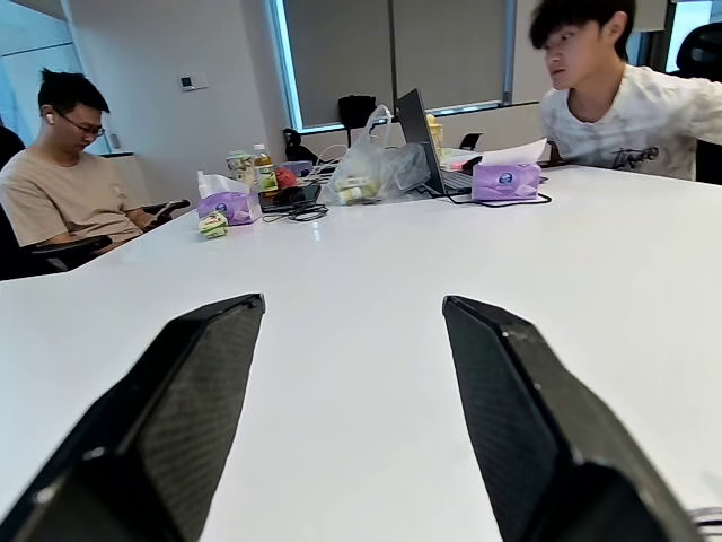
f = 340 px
In the actual world, the spot at pixel (50, 173) is how far from the spot at pixel (384, 491) in m?
Around 1.440 metres

How far does the spot at pixel (668, 96) lie from the point of view of this shot in m?
Around 0.790 metres

Which is at a greater distance from the camera, the spot at pixel (384, 491) or the spot at pixel (50, 173)?
The spot at pixel (50, 173)

Depth to the spot at pixel (314, 192), please. I need it in m.
Around 0.931 metres

Work out how far the spot at pixel (225, 183) is from the camera's viewpoint. I need it in m.
Around 0.788 metres

Could you tell me how far apart the spot at pixel (262, 193) and the spot at pixel (314, 192) really are in m?
Around 0.197 metres

